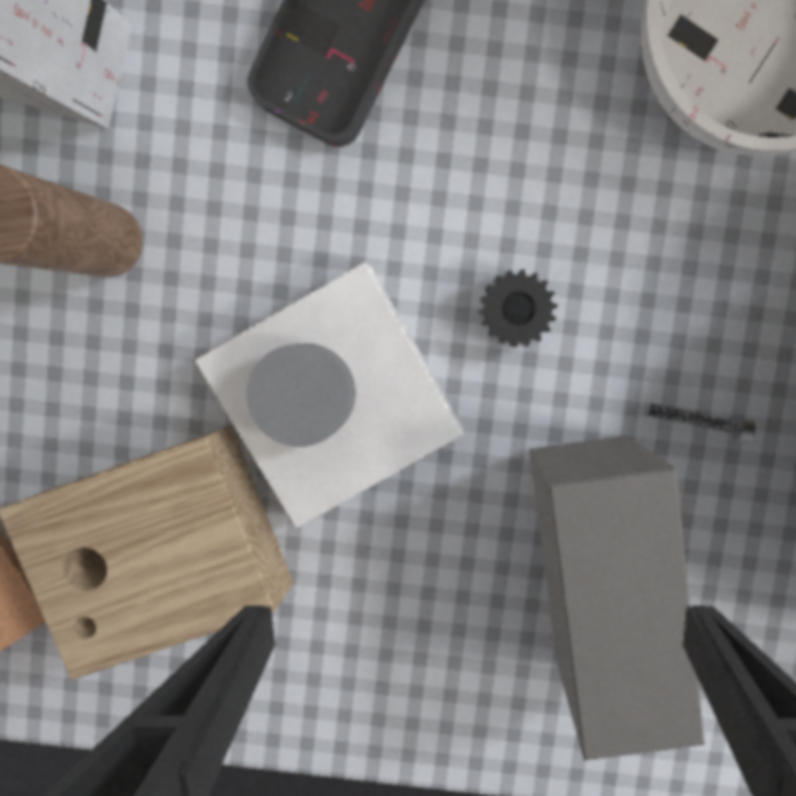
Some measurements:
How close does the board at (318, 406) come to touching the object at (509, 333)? 2.9cm
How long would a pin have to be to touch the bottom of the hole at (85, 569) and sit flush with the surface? 2.2cm
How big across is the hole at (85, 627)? 0.9cm
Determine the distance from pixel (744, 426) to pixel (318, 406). 17.4cm
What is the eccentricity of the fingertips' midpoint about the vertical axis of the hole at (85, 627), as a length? 16.9cm
